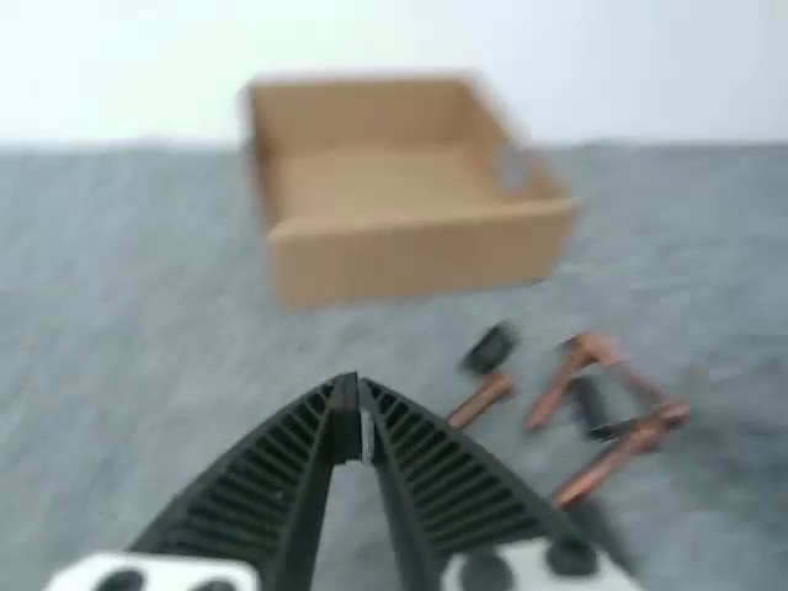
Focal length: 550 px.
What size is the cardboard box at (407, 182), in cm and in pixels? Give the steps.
Real size ≈ 20.7 cm
Opposite edges: (259, 197), (544, 169)
Apparent size = √((544 − 259)² + (197 − 169)²) = 286 px
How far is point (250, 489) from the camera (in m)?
0.088
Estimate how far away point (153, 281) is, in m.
0.355
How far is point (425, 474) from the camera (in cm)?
9.3
